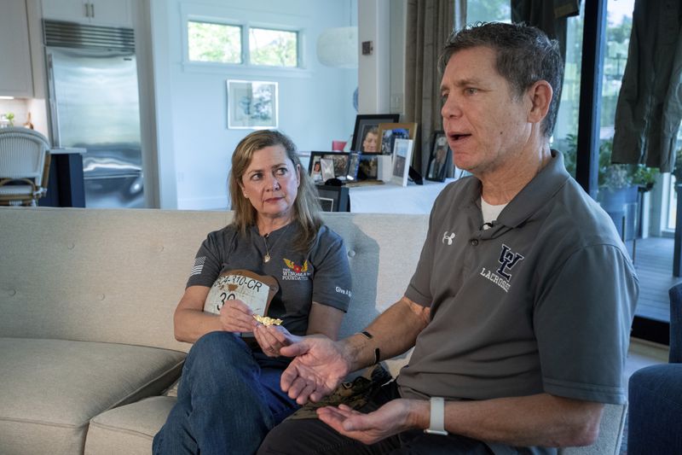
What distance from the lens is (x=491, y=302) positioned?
1.11m

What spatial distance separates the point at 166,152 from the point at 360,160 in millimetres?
3990

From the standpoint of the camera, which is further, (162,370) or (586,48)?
(586,48)

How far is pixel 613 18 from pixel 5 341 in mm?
3280

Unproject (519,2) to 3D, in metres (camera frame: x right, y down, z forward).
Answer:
(1.03, -1.29, 3.55)

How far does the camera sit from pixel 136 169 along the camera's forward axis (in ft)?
22.1

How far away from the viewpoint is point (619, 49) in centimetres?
335

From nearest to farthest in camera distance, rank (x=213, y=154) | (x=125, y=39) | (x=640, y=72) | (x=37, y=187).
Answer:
(x=640, y=72)
(x=37, y=187)
(x=125, y=39)
(x=213, y=154)

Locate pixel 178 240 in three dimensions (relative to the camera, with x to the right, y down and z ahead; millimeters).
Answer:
(-555, 44, 2102)

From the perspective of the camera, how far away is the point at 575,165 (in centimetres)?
360

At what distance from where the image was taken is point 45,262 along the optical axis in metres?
2.20

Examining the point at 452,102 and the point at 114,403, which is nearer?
the point at 452,102

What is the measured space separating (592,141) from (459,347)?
272 cm

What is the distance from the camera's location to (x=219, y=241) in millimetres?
1848

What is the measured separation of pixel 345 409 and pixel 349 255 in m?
0.89

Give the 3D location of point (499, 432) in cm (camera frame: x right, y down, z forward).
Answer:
(26, 34, 102)

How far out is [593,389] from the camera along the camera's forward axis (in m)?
0.95

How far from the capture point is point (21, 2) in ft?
20.2

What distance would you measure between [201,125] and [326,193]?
5703 mm

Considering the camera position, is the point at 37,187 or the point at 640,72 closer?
the point at 640,72

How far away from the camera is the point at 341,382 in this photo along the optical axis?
1.33m

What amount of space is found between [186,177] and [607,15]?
6.07 m

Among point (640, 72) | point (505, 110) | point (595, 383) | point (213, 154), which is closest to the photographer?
point (595, 383)
